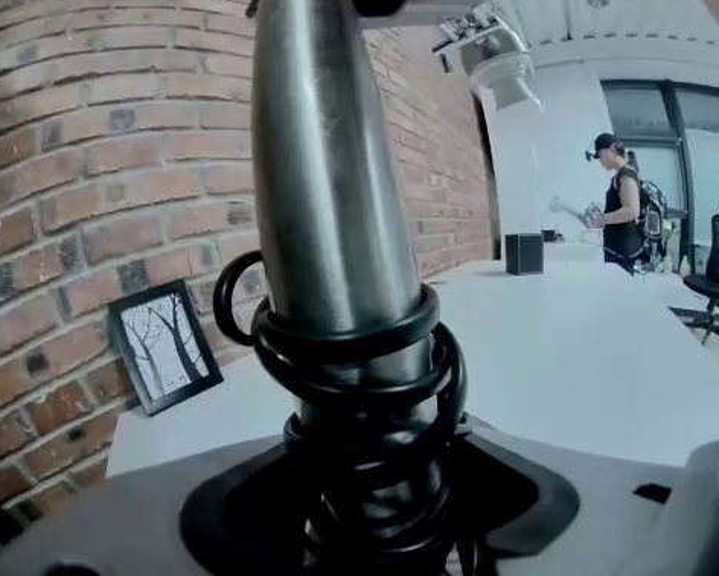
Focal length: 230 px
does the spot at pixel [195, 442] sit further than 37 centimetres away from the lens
No.
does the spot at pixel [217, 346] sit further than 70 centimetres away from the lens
No.
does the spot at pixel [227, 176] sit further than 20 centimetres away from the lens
Yes.
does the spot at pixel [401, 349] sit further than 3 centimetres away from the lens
Yes.
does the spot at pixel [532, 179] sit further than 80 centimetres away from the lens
Yes.
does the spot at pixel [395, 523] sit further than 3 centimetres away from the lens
Yes.
